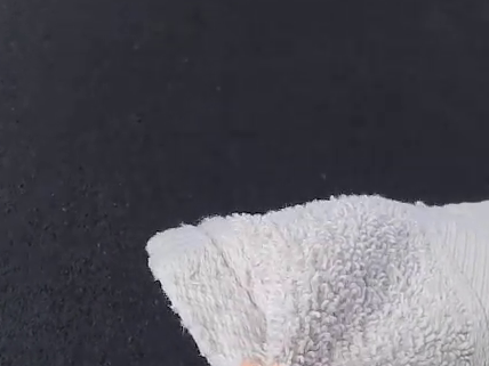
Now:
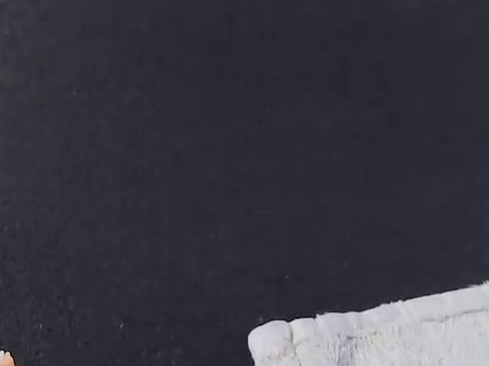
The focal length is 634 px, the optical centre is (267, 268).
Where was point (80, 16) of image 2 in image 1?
[62, 111]
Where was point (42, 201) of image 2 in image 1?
[42, 347]
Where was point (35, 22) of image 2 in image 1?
[14, 119]
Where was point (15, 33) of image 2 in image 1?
out of view
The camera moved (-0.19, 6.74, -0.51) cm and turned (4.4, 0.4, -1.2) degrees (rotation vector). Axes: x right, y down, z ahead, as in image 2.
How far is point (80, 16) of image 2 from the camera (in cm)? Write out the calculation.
Same point in image 1: (62, 111)
Lens distortion: too large to triangulate
Depth by eye ≈ 25.9 cm
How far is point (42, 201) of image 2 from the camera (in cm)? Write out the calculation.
Same point in image 1: (42, 347)
Lens distortion: too large to triangulate
Depth by eye ≈ 21.4 cm
